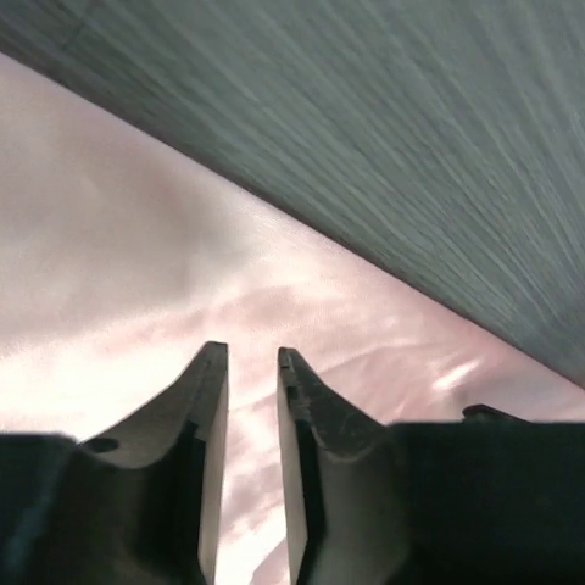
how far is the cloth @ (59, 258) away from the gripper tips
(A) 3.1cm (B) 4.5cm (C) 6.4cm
C
